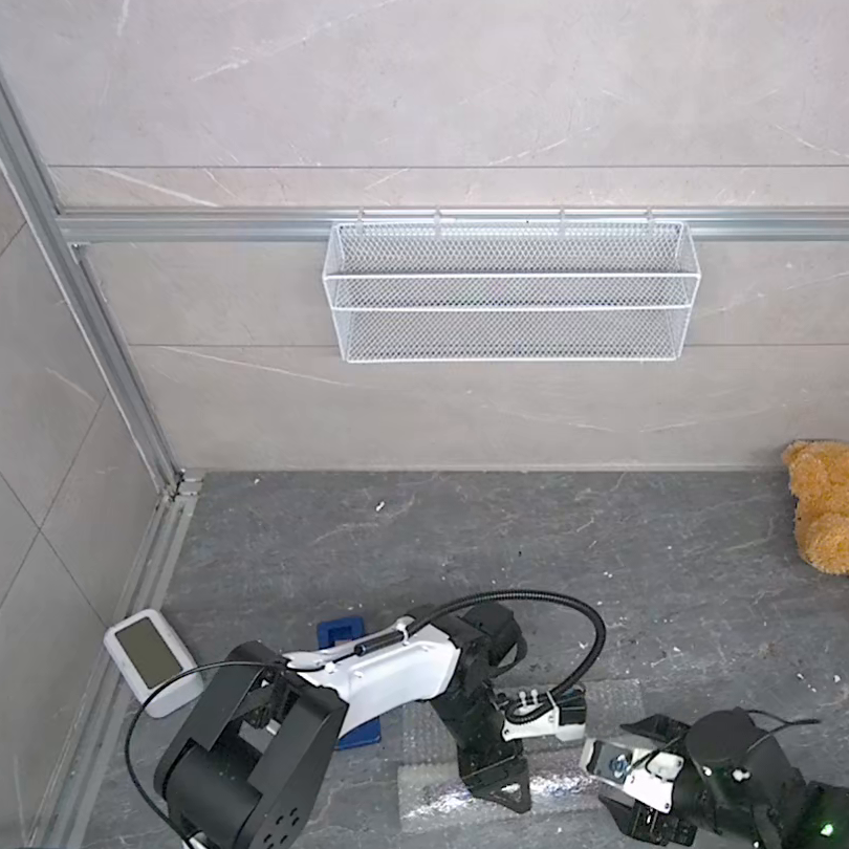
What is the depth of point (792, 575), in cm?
111.3
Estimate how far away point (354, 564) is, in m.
1.125
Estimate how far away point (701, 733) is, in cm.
64.3
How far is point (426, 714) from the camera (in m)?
0.963
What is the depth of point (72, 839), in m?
0.889
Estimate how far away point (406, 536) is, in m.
1.155
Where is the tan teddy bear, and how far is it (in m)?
(831, 539), 0.954 m
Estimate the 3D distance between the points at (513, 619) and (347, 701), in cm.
32.1
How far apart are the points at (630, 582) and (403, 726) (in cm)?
38.3
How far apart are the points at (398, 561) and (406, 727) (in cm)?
27.0
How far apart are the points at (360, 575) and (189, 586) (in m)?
0.244
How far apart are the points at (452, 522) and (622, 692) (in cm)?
37.5
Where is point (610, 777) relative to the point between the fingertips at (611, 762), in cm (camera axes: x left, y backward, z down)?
2.1, 13.4, -2.6
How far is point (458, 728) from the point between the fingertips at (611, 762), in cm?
16.8
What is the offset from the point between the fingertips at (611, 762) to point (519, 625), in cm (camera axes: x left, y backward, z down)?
9.8, -1.0, -14.5
